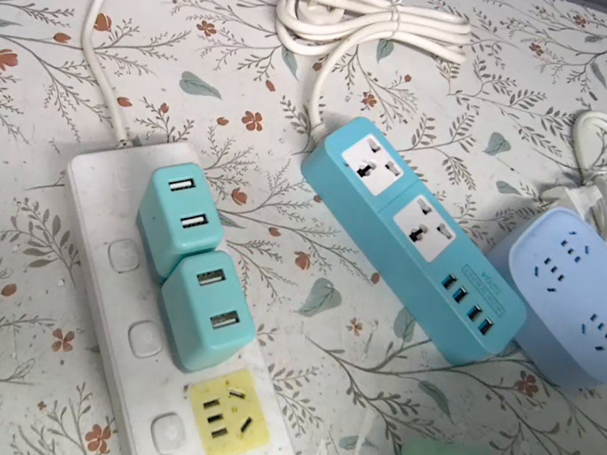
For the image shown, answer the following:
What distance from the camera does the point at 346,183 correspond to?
0.338 meters

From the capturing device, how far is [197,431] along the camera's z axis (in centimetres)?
22.8

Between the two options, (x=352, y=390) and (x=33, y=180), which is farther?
(x=352, y=390)

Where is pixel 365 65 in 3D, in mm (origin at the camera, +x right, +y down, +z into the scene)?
(44, -125, 435)

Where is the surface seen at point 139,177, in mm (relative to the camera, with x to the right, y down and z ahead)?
(-92, -26, 263)

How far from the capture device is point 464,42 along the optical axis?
1.519ft

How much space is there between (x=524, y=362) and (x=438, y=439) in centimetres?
9.2

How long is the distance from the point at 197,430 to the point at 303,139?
8.37 inches

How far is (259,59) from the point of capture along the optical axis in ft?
1.260

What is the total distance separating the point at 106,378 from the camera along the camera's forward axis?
23.2 centimetres

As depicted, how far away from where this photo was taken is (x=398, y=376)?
0.331 metres

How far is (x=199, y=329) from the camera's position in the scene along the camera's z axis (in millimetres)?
201

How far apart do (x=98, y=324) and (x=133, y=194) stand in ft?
0.224

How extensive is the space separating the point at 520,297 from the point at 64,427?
0.290 metres

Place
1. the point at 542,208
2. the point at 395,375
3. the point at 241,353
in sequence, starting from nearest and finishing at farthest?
the point at 241,353
the point at 395,375
the point at 542,208

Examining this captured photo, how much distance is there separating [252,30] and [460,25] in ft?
0.585

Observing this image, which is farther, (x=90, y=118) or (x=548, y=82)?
(x=548, y=82)

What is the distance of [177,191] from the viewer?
219mm

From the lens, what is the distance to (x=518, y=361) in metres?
0.381

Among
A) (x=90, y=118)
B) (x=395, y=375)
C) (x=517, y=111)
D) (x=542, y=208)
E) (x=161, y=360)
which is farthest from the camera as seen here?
(x=517, y=111)

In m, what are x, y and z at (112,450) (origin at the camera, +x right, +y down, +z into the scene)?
(-0.095, 0.105, 0.232)

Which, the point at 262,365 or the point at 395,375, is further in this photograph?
the point at 395,375

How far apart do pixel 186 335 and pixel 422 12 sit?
352 millimetres
